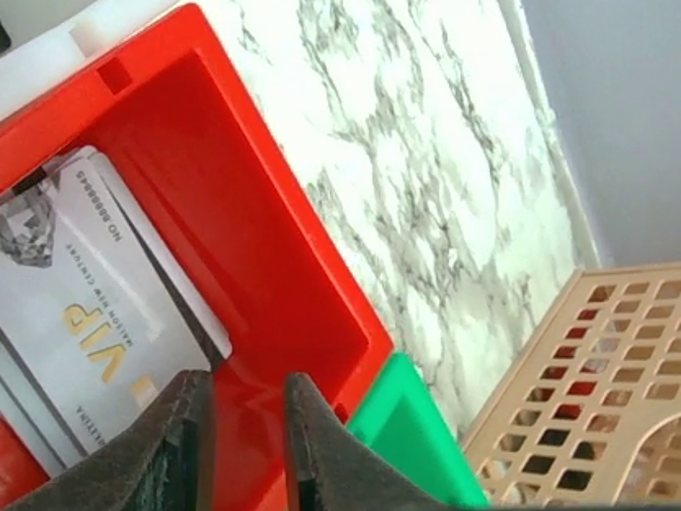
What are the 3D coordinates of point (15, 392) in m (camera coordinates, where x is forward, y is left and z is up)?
(0.202, 0.097, -0.041)

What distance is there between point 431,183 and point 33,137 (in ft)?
0.893

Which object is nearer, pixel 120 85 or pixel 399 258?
pixel 120 85

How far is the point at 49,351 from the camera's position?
20.7 cm

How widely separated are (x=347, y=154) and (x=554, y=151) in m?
0.219

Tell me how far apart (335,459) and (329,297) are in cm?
12.0

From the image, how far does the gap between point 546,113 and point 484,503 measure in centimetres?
31.7

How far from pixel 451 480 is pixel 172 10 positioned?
0.173m

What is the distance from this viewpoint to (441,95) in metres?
0.406

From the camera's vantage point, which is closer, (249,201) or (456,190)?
(249,201)

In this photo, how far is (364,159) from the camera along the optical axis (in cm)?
35.0

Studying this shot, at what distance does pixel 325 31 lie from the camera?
0.339m

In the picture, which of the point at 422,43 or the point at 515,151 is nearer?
the point at 422,43

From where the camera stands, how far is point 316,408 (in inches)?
4.57

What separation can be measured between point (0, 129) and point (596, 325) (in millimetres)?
382

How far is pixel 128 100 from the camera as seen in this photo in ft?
0.663

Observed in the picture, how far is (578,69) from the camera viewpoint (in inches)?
19.46

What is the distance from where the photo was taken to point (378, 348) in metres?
0.221

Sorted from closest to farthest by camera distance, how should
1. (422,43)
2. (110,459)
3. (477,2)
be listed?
(110,459) < (422,43) < (477,2)

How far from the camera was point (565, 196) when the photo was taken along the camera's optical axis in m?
0.513

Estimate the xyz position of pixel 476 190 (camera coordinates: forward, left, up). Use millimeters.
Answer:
(425, -77, 37)

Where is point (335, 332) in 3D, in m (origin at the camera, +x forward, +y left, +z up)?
(0.221, 0.002, -0.024)

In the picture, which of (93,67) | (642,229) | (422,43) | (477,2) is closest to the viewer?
(93,67)
